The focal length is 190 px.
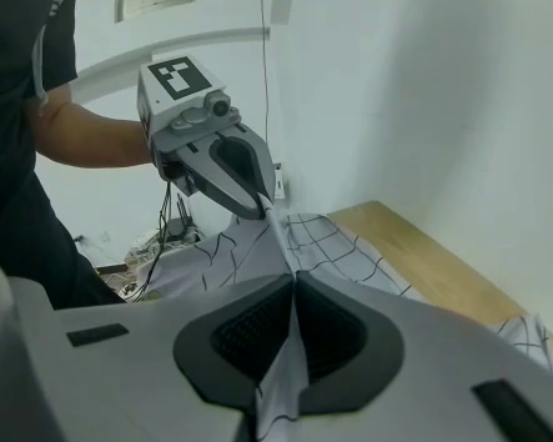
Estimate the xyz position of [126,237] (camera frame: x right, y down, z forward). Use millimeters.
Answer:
(-1201, 179, 1361)

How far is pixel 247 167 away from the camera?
201 mm

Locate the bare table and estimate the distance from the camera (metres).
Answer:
(450, 281), 0.250 metres

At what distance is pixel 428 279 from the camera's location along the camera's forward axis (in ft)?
0.887

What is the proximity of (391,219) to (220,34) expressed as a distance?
1.196 metres

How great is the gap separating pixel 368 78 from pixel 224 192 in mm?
491

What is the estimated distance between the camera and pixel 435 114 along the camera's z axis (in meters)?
0.248

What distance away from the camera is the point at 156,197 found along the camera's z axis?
4.143ft

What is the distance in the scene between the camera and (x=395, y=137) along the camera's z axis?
1.210 feet

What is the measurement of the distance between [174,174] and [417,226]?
48.8cm

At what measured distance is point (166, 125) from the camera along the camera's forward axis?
0.166 metres

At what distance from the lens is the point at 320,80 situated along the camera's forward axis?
575 mm

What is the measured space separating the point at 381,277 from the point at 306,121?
72.8 centimetres

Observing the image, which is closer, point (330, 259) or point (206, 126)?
point (206, 126)

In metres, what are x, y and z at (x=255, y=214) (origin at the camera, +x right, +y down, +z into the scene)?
(-0.019, -0.006, 0.173)

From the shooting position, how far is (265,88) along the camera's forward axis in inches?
36.62

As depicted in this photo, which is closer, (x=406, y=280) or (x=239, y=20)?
(x=406, y=280)

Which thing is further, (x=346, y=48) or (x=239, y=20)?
(x=239, y=20)
